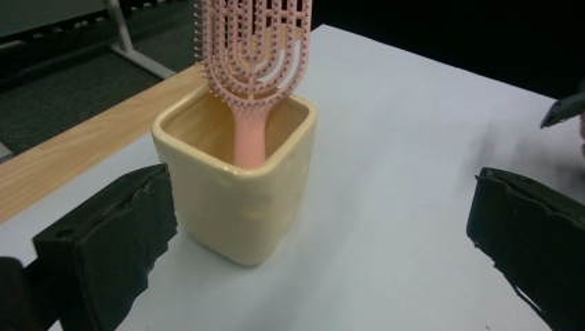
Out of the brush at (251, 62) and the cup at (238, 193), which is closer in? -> the cup
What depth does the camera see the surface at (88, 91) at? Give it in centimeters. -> 139.8cm
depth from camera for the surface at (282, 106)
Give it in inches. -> 8.3in
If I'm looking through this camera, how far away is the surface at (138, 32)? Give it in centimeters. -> 183.4cm
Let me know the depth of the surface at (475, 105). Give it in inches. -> 16.5in
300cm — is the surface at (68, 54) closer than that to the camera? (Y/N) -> Y
